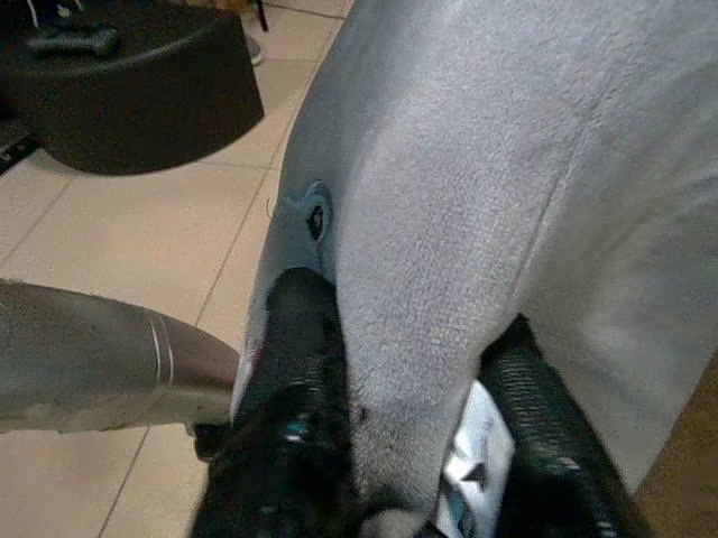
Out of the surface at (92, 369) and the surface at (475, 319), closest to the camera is the surface at (475, 319).
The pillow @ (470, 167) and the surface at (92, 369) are 33 centimeters apart.
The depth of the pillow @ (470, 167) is 6 centimeters.
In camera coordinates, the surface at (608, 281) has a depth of 9 centimeters.
